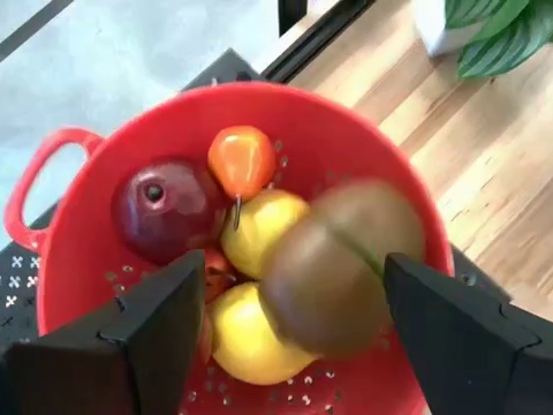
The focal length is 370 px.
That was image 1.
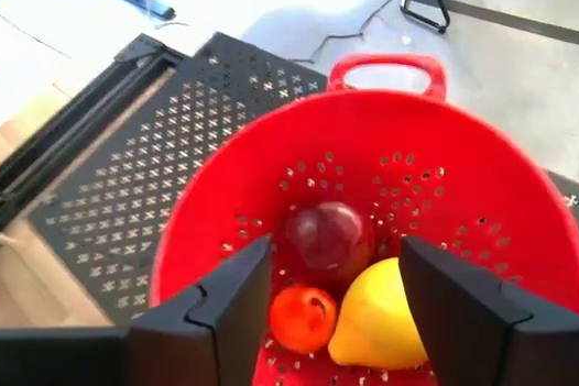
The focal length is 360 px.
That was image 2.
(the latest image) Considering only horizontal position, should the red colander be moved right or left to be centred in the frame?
left

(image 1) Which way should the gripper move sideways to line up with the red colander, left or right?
left

